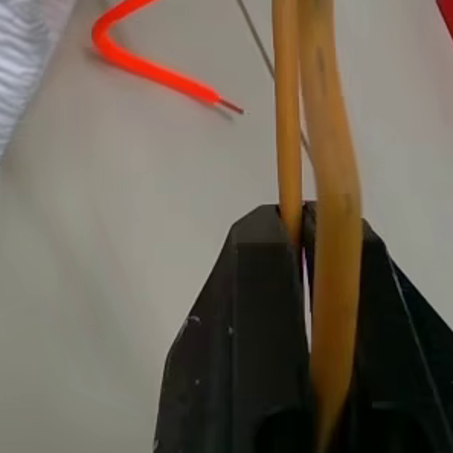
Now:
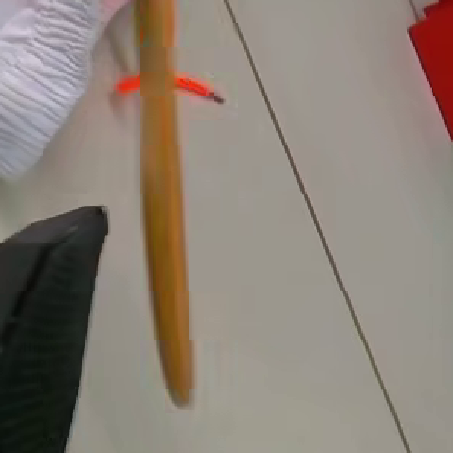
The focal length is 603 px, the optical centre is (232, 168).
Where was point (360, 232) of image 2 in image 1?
[401, 245]
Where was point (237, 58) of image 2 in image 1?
[245, 44]
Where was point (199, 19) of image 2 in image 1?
out of view
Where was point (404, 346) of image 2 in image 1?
out of view
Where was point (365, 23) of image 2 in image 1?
out of view
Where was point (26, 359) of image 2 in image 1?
on the gripper
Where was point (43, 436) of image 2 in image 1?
on the gripper
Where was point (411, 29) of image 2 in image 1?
out of view
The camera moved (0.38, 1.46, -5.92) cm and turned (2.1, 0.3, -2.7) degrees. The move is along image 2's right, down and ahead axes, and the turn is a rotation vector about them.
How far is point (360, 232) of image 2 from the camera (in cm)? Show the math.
In image 1: (401, 245)
Lens distortion: small
Without the rotation = (401, 245) rotated by (-2.1, -0.3, 2.7) degrees = (394, 275)
Shift in y = 275 - 232 = 43 px
Pixels from centre = 275 - 168 = 107 px
Depth = (focal length * move down - pixels from centre * move ahead) / shift = (603 * 1.46 - 107 * (-5.92)) / 43 = (880.38 - (-633.44)) / 43 = 1513.82 / 43 = 35.2 cm
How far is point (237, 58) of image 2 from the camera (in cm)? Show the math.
In image 1: (245, 44)
Lens distortion: small
Without the rotation = (245, 44) rotated by (-2.1, -0.3, 2.7) degrees = (247, 68)
Shift in x = 247 - 237 = 10 px
Pixels from centre = 247 - 232 = 15 px
Depth = (focal length * move right - pixels from centre * move ahead) / shift = (603 * 0.38 - 15 * (-5.92)) / 10 = (229.14 - (-88.8)) / 10 = 317.94 / 10 = 31.8 cm
